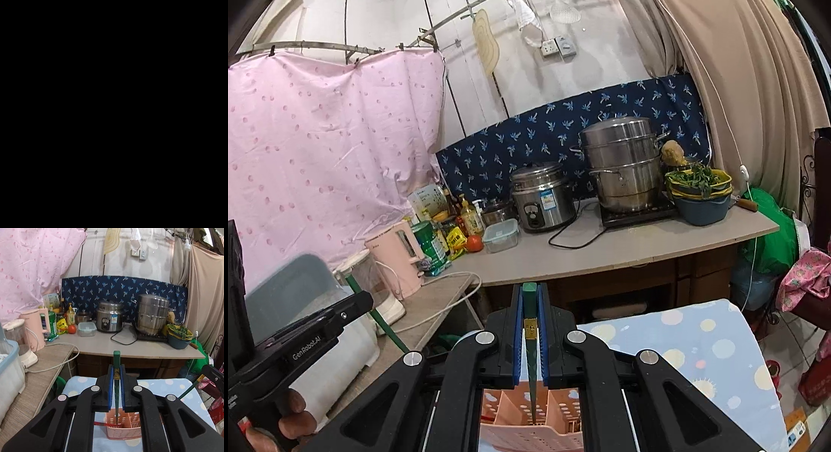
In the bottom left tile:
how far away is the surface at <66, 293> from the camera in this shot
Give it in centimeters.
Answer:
106.1 cm, roughly.
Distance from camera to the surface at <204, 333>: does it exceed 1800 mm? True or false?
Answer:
False
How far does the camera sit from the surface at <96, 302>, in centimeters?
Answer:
I'd say 111.4 cm.
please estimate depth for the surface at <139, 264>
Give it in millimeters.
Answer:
It's roughly 985 mm from the lens.
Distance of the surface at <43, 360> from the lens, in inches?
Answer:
Roughly 19.2 in from the viewpoint.
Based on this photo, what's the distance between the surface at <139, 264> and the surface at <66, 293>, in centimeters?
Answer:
Around 89.3 cm, point to point.
